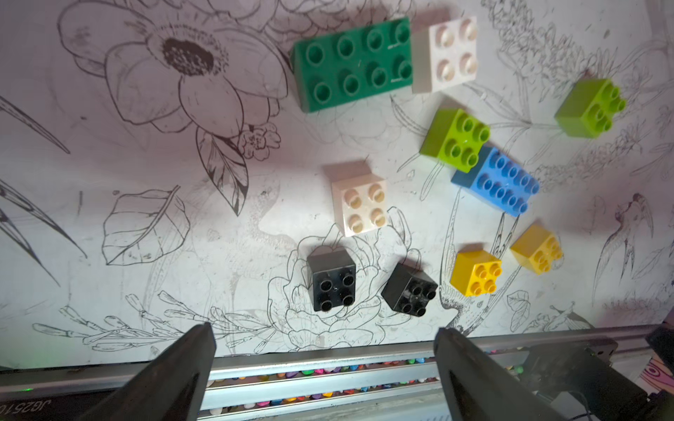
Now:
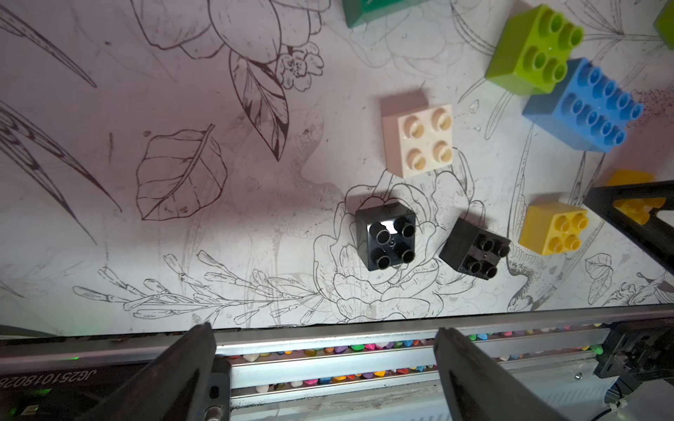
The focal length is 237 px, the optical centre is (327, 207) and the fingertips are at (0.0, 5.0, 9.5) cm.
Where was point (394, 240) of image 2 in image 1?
[337, 286]
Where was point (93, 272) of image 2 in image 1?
[55, 311]
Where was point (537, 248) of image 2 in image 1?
[462, 289]
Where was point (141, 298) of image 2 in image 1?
[101, 333]
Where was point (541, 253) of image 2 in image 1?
[464, 294]
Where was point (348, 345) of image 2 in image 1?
[298, 370]
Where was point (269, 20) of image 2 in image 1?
[233, 104]
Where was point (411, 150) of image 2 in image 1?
[352, 215]
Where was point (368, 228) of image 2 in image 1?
[315, 275]
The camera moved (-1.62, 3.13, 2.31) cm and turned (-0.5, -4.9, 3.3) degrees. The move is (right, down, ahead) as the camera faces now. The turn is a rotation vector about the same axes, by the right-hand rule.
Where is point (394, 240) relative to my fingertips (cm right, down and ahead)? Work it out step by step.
Same point in image 1: (337, 286)
Lens distortion: small, but non-square pixels can throw off triangulation
Depth ≈ 14.4 cm
Right of the camera = (x − centre x) × depth ÷ focal length = (394 − 327) × 14.4 ÷ 237 = 4.1 cm
Down from the camera = (y − centre y) × depth ÷ focal length = (240 − 207) × 14.4 ÷ 237 = 2.0 cm
From the fingertips = (right, down, depth) − fingertips = (4.1, 2.0, 14.4) − (0.0, 5.0, 9.5) = (4.1, -3.0, 4.9) cm
If I closed now, would that point be between the fingertips? no
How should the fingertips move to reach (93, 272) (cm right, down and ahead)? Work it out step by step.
Same point in image 1: (55, 311)
Lens distortion: small
With the camera's turn undone = (55, 311) rotated by (0.5, 4.9, -3.3) degrees = (104, 313)
Disparity in y = 313 − 272 = 41 px
Pixels from centre = 313 − 207 = 106 px
Depth = (focal length × move down − pixels from centre × move ahead) ÷ disparity = (237 × 3.13 − 106 × 2.31) ÷ 41 = (741.81 − 244.86) ÷ 41 = 496.95 ÷ 41 = 12.1 cm
Right of the camera = (x − centre x) × depth ÷ focal length = (93 − 327) × 12.1 ÷ 237 = -11.9 cm
Down from the camera = (y − centre y) × depth ÷ focal length = (272 − 207) × 12.1 ÷ 237 = 3.3 cm
From the fingertips = (right, down, depth) − fingertips = (-11.9, 3.3, 12.1) − (0.0, 5.0, 9.5) = (-11.9, -1.7, 2.6) cm
If I closed now, would that point be between the fingertips? no
